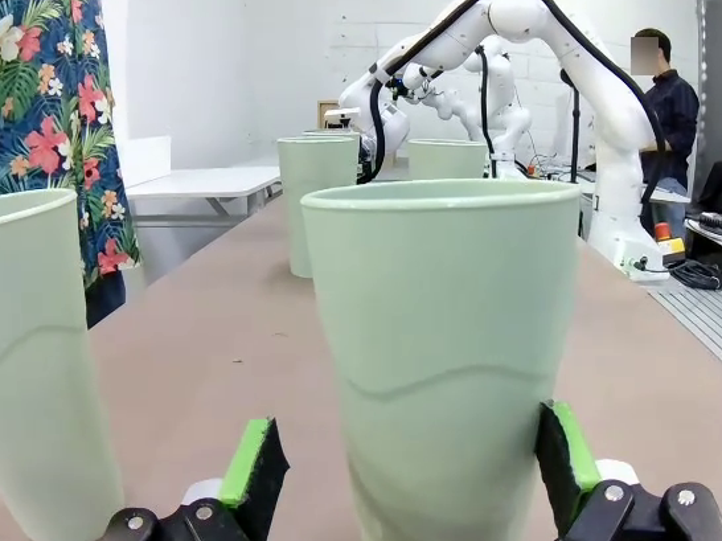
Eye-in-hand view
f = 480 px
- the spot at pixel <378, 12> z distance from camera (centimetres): 335
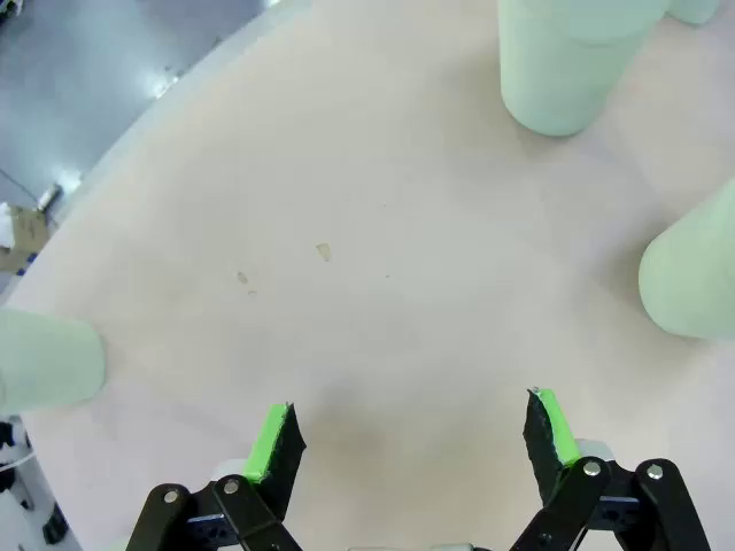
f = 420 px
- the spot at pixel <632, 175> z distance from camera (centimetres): 23
